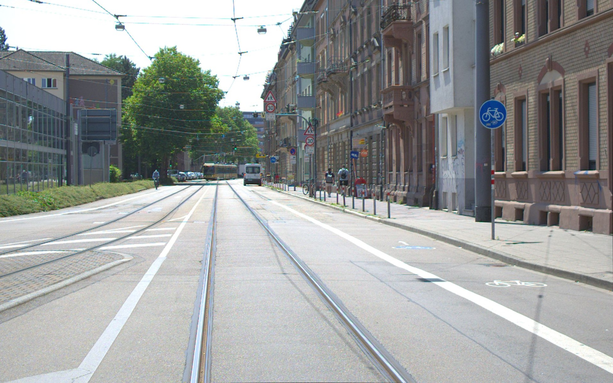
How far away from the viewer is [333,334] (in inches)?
398

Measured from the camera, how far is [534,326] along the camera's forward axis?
10720 millimetres

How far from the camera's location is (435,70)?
42104mm

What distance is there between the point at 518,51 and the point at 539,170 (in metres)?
3.52

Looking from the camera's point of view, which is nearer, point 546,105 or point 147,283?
point 147,283

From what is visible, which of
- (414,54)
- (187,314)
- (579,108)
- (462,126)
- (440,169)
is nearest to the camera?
(187,314)

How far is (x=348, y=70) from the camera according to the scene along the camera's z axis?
67.7 meters

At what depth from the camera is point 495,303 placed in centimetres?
1248

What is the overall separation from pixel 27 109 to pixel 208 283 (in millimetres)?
52720

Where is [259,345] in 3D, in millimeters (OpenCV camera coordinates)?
(-392, 1365, 9540)

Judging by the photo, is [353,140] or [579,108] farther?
[353,140]

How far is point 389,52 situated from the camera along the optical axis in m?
54.0

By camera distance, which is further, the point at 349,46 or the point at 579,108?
the point at 349,46

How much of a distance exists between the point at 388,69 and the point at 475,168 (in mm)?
20405

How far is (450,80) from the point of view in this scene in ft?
119

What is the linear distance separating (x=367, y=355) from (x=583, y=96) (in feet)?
55.5

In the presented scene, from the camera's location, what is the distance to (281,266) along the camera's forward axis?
1714 cm

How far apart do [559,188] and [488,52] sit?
16.7ft

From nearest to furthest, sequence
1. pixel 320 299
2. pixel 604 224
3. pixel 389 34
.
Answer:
pixel 320 299, pixel 604 224, pixel 389 34

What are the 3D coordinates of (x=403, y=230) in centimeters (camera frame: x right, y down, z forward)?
(250, 109, 2767)

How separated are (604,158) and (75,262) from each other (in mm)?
11577

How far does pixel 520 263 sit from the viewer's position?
736 inches

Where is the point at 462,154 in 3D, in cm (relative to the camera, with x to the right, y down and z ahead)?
(542, -111, 3747)
